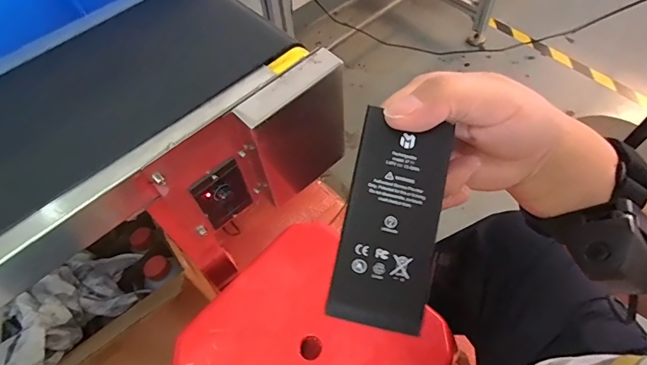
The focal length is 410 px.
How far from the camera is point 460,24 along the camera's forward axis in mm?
1677

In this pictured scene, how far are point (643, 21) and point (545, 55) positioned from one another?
0.491 metres

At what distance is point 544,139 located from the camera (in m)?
0.214

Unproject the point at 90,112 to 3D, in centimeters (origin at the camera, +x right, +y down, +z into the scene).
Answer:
(-28.4, -8.6, 49.4)

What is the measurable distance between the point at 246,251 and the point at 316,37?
2.933ft

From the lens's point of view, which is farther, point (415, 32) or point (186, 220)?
point (415, 32)

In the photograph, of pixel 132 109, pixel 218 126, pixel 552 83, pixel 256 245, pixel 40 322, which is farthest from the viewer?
pixel 552 83

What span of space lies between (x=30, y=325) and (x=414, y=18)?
5.541ft

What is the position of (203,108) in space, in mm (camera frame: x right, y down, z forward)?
(-119, -73, 402)

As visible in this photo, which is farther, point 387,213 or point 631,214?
point 631,214

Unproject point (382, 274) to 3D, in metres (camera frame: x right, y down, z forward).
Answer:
(0.027, 0.041, 0.183)

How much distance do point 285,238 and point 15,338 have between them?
49.1cm

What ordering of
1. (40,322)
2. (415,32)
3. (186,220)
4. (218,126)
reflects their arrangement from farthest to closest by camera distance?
(415,32) → (40,322) → (186,220) → (218,126)

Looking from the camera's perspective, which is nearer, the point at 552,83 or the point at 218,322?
the point at 218,322

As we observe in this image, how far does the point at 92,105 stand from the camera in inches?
19.51

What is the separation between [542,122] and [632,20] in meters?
1.888

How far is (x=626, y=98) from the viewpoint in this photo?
1336 millimetres

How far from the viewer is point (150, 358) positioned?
0.899 meters

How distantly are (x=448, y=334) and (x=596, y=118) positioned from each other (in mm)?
1117

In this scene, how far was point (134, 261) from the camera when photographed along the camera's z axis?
0.847 meters

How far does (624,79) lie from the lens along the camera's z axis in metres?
1.830

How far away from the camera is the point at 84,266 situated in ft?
2.586

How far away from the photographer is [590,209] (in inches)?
9.41
